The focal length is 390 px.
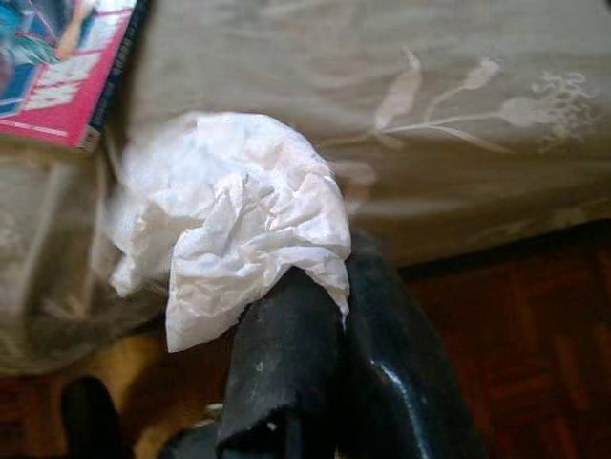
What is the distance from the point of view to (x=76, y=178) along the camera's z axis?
0.266 metres

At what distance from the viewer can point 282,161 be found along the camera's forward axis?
0.091 metres

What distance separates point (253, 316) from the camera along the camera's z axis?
0.063 metres

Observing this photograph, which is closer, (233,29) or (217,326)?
(217,326)

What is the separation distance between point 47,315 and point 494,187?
0.369 m

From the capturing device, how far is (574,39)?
30.2 cm

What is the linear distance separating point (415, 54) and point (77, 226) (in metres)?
0.283

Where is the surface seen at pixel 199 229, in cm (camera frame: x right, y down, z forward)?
(-2.2, 0.1, 7.9)

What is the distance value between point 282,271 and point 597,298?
1048 millimetres

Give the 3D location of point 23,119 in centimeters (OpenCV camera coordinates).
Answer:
(-19.2, -7.2, 25.8)

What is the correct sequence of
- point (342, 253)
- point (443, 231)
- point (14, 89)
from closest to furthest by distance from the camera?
1. point (342, 253)
2. point (14, 89)
3. point (443, 231)

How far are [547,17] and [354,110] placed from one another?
17.7 centimetres

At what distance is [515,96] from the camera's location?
0.977 ft

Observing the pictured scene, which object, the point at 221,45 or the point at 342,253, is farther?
the point at 221,45

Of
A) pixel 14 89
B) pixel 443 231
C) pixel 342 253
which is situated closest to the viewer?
pixel 342 253

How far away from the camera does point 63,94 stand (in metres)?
0.262

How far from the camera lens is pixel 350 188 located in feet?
0.965

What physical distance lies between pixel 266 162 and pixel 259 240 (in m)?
0.027

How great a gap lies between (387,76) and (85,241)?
25.4cm

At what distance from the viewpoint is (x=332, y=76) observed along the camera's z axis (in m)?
0.293

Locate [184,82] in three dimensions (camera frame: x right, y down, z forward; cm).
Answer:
(-9.1, -10.7, 28.4)

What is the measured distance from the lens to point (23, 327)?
0.921 feet
